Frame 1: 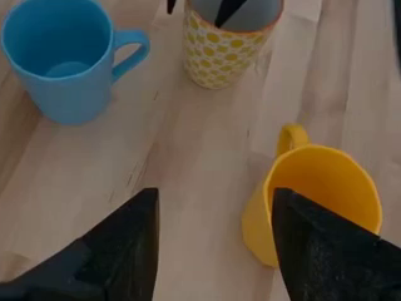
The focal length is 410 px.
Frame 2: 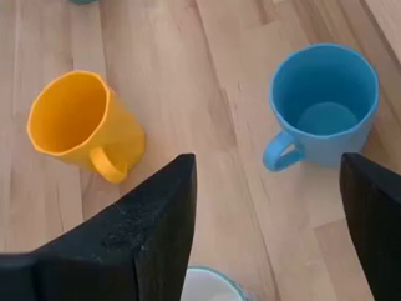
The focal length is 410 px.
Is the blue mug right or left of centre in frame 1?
left

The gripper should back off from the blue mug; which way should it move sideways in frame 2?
left

